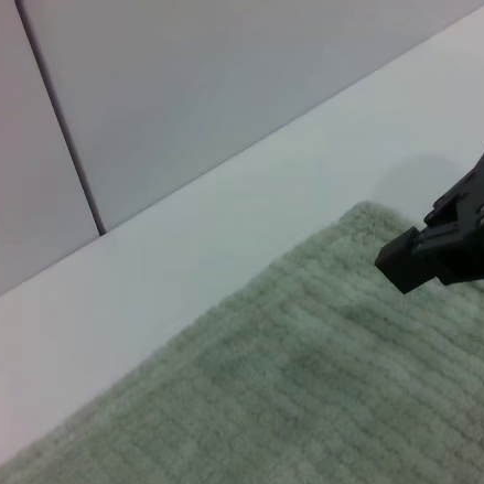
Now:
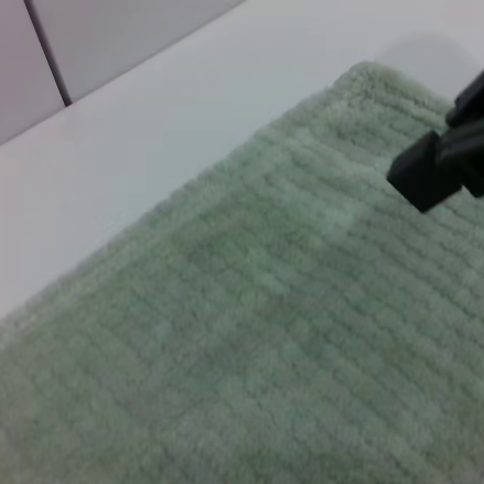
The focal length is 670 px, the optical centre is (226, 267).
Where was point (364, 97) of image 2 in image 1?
[366, 233]
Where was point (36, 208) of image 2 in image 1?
[75, 332]
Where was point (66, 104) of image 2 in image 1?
[100, 233]
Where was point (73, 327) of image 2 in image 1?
[108, 446]
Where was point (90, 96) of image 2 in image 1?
[121, 226]
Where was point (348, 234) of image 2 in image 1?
[356, 359]
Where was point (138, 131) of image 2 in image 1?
[165, 260]
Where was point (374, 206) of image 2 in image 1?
[378, 334]
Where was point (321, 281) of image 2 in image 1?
[332, 404]
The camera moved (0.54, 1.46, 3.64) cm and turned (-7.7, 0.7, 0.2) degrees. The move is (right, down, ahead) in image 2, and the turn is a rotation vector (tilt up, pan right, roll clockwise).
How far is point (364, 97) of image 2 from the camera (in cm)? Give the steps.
In image 1: (366, 233)
Lens distortion: small
With the camera's turn undone = (366, 233) rotated by (7.7, -0.7, -0.2) degrees = (359, 141)
Shift in y = 141 − 97 = 44 px
Pixels from centre = 141 − 267 = -126 px
Depth = (focal length × move down − pixels from centre × move ahead) / shift = (670 × 1.46 − (-126) × 3.64) / 44 = (978.2 − (-458.64)) / 44 = 1436.84 / 44 = 32.7 cm
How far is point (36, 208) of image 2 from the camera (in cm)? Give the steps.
In image 1: (75, 332)
Lens distortion: small
With the camera's turn undone = (75, 332) rotated by (7.7, -0.7, -0.2) degrees = (67, 242)
Shift in y = 242 − 208 = 34 px
Pixels from centre = 242 − 267 = -25 px
Depth = (focal length × move down − pixels from centre × move ahead) / shift = (670 × 1.46 − (-25) × 3.64) / 34 = (978.2 − (-91)) / 34 = 1069.2 / 34 = 31.4 cm
